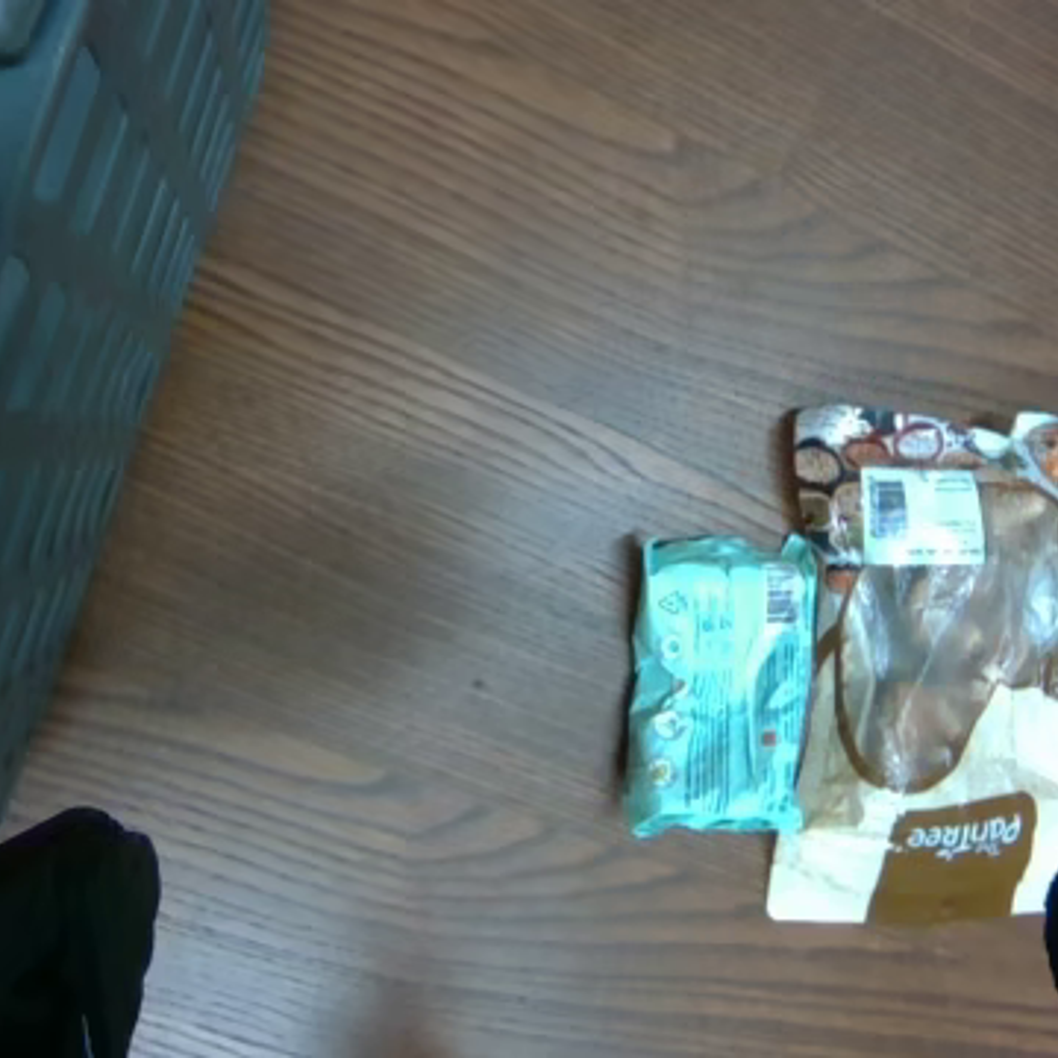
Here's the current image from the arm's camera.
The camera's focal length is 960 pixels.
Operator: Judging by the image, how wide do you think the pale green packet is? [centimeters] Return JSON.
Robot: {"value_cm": 7.0}
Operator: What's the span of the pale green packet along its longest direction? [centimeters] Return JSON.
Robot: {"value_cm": 11.5}
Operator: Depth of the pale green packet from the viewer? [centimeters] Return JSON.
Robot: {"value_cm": 38.2}
